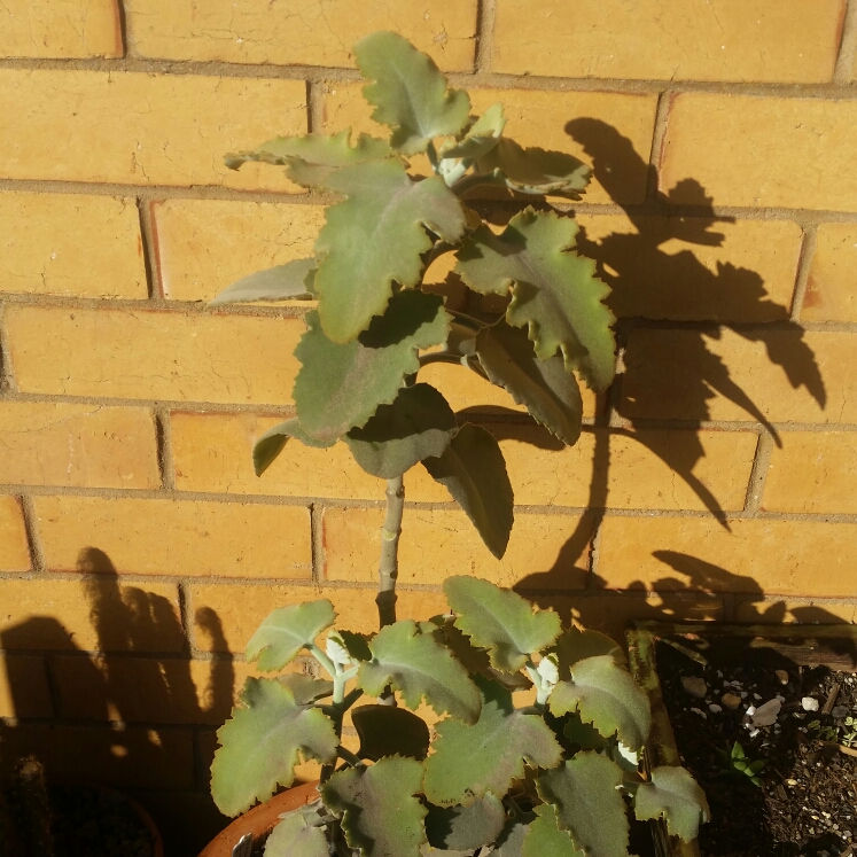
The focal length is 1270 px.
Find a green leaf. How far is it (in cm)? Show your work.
Pixel: (545, 289)
Opposite edges: (485, 227), (612, 379)
Apparent size = sqrt((612 - 485)**2 + (379 - 227)**2) = 198 px
Actual size ~ 11.2 cm
Distance from the camera = focal length * actual size / apparent size = 1270 * 11.2 / 198 = 71.8 cm
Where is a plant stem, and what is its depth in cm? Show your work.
Pixel: (390, 552)
Opposite edges: (383, 626), (397, 476)
Apparent size = sqrt((397 - 383)**2 + (626 - 476)**2) = 151 px
Actual size ~ 10.2 cm
Distance from the camera = focal length * actual size / apparent size = 1270 * 10.2 / 151 = 85.8 cm
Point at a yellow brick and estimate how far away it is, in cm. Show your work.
Pixel: (546, 130)
Opposite edges: (326, 100), (649, 143)
Apparent size = sqrt((649 - 326)**2 + (143 - 100)**2) = 326 px
Actual size ~ 23.0 cm
Distance from the camera = focal length * actual size / apparent size = 1270 * 23.0 / 326 = 89.6 cm
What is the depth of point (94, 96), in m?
0.892
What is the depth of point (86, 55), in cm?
88.3
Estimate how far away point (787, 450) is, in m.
0.993
